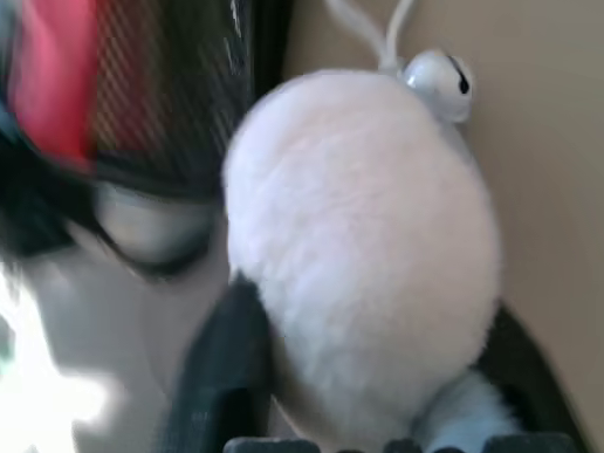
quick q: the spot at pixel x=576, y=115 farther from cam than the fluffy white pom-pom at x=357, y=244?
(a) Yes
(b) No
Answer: a
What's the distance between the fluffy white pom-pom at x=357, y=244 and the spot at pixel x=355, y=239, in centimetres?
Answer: 0.1 centimetres
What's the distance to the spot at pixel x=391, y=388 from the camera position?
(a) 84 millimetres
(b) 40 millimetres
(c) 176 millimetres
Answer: a
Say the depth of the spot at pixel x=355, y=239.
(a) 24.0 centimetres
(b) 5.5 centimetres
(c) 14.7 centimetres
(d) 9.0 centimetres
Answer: d
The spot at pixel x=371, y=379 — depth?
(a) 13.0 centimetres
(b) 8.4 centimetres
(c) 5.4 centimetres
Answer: b
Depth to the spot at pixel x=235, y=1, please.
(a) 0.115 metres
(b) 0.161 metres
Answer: b
